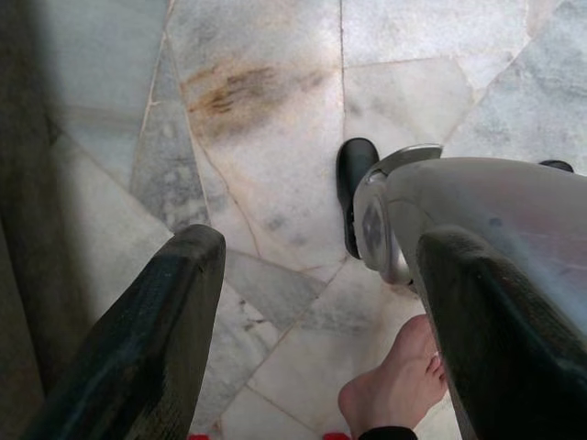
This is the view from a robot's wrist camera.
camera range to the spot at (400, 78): 22.7 inches
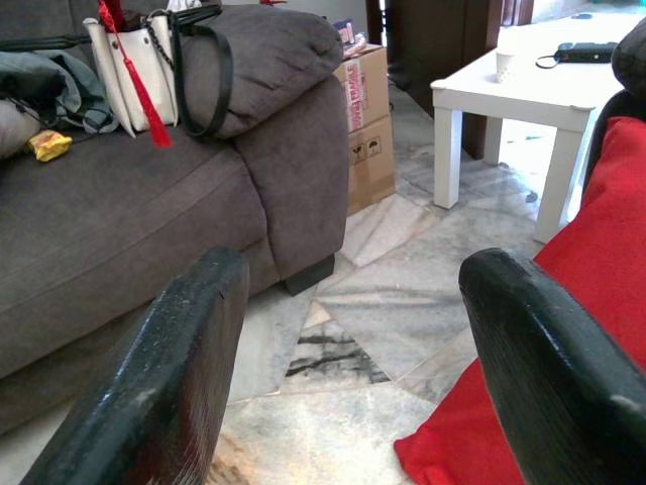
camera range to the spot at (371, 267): 41.1 inches
